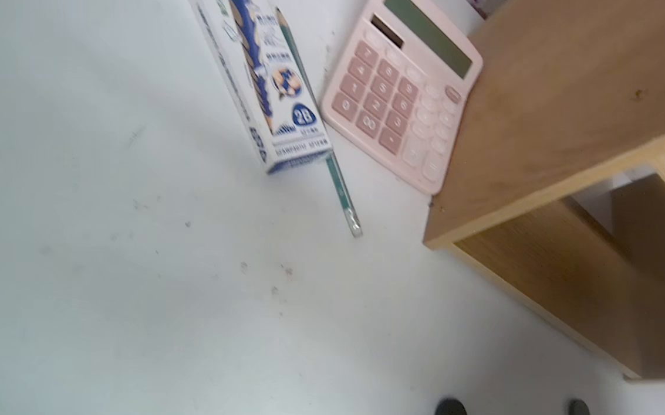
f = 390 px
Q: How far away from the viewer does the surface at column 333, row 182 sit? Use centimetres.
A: 29.1 cm or so.
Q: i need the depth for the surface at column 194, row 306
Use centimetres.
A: Close to 22.0 cm.
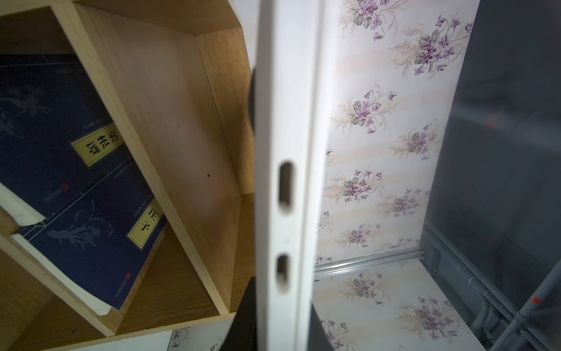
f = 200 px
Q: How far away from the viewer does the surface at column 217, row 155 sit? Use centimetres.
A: 32.5 cm or so.
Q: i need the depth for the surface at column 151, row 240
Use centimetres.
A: Close to 32.1 cm.
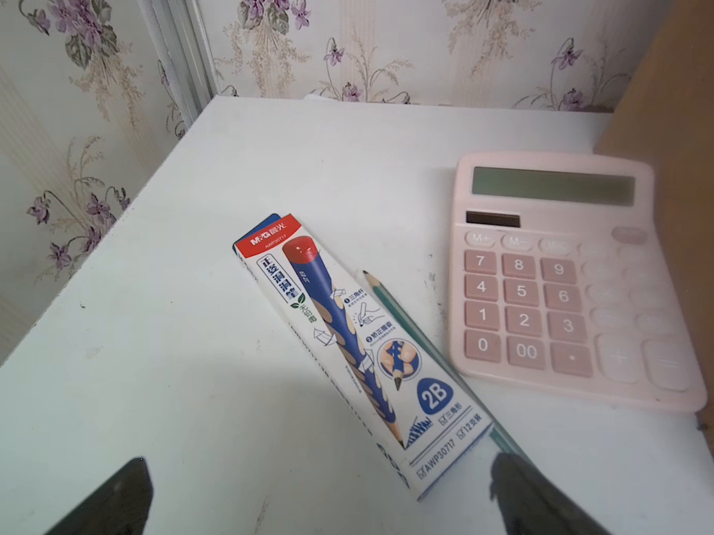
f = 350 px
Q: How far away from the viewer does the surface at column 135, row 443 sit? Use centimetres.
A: 17.6 cm or so.
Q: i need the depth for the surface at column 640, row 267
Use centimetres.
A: Close to 21.6 cm.
